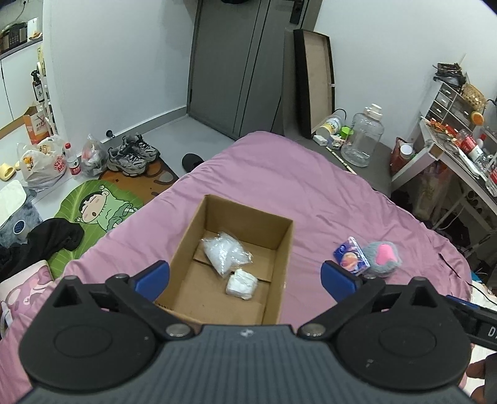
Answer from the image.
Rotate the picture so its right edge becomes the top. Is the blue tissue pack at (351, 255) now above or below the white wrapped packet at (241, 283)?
Above.
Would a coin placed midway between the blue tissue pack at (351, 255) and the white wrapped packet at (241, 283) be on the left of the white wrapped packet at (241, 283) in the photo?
No.
